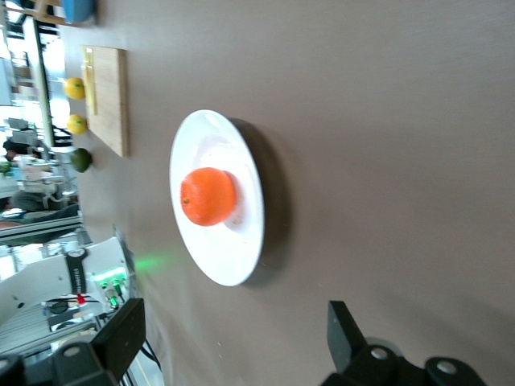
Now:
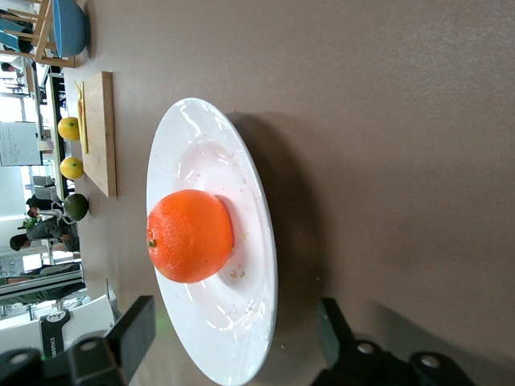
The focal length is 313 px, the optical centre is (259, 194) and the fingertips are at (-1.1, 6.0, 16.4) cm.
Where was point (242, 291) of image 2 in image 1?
[240, 232]
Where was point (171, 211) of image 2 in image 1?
[200, 182]
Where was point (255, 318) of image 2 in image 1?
[248, 248]
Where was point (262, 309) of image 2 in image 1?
[253, 243]
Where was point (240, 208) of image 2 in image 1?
[241, 182]
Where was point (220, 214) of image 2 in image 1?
[228, 184]
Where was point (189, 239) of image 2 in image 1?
[210, 200]
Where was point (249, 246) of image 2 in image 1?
[246, 205]
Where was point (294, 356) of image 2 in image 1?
[270, 269]
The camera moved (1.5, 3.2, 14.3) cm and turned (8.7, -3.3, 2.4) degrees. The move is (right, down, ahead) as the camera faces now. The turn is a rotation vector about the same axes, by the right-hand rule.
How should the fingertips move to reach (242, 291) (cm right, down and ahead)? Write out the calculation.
Match in image 1: (240, 232)
Lens distortion: small
Corrected for the turn = (240, 232) rotated by (-8.7, 3.3, -2.4) degrees = (260, 282)
Disparity in x = 260 - 242 = 18 px
Pixels from centre = 260 - 259 = 1 px
Depth = (focal length · move right - pixels from centre · move ahead) / disparity = (313 · 1.5 - 1 · 14.3) / 18 = (469.5 - 14.3) / 18 = 455.2 / 18 = 25.3 cm
Right of the camera = (x - centre x) · depth / focal length = (242 - 259) · 25.3 / 313 = -1.4 cm
Down from the camera = (y - centre y) · depth / focal length = (291 - 194) · 25.3 / 313 = 7.8 cm
From the fingertips = (right, down, depth) - fingertips = (-1.4, 7.8, 25.3) - (-1.1, 6.0, 16.4) = (-0.3, 1.8, 8.9) cm
Between the fingers? no
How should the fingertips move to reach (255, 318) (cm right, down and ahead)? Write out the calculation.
Match in image 1: (248, 248)
Lens distortion: small, but there's too little parallax to triangulate reliably
Depth ≈ 21.8 cm
Right of the camera = (x - centre x) · depth / focal length = (255 - 259) · 21.8 / 313 = -0.3 cm
Down from the camera = (y - centre y) · depth / focal length = (318 - 194) · 21.8 / 313 = 8.6 cm
From the fingertips = (right, down, depth) - fingertips = (-0.3, 8.6, 21.8) - (-1.1, 6.0, 16.4) = (0.8, 2.6, 5.4) cm
Between the fingers? no
